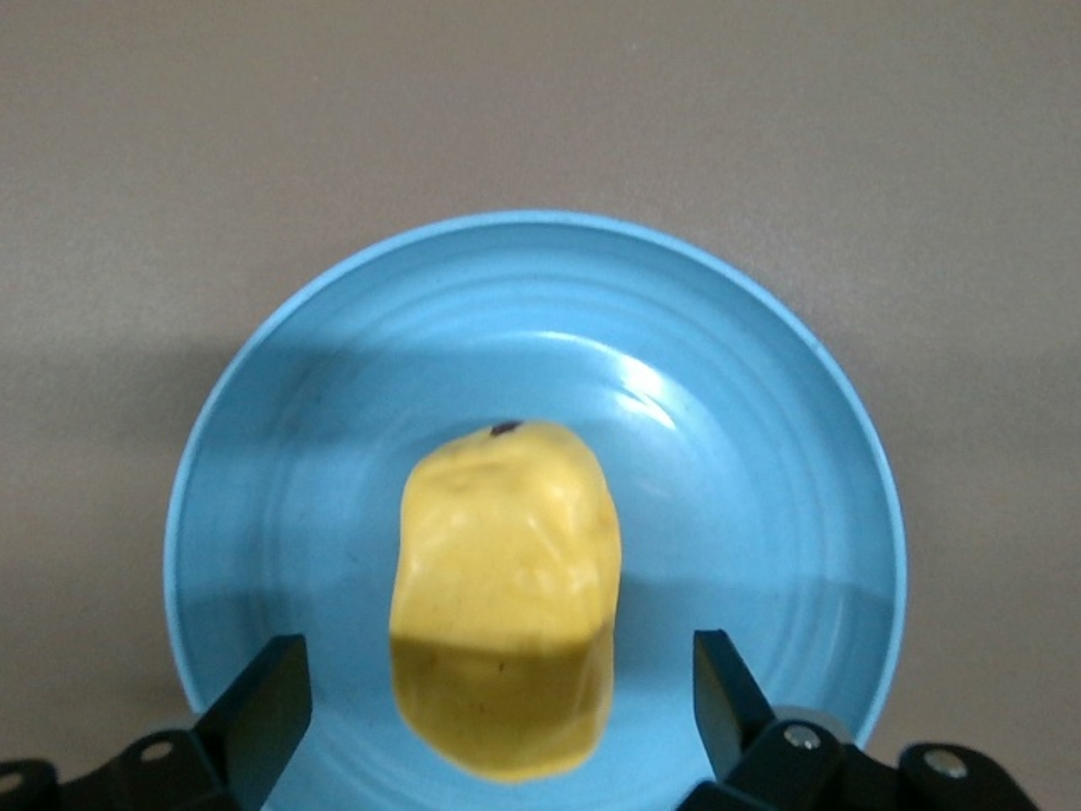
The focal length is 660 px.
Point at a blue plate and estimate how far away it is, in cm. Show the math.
Pixel: (595, 325)
Opposite edges: (169, 511), (899, 511)
Size in pixels = 899 - 169 = 730 px
True size ≈ 19.2 cm
Depth = focal length × true size / size in pixels = 660 × 19.2 / 730 = 17.4 cm
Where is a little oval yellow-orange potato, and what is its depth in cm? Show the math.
Pixel: (509, 558)
Opposite edges: (493, 779), (516, 423)
Size in pixels = √((516 - 493)² + (779 - 423)²) = 357 px
True size ≈ 8.6 cm
Depth = focal length × true size / size in pixels = 660 × 8.6 / 357 = 15.9 cm
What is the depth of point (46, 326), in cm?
19.4
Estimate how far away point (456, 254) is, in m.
0.172
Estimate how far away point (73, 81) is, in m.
0.188
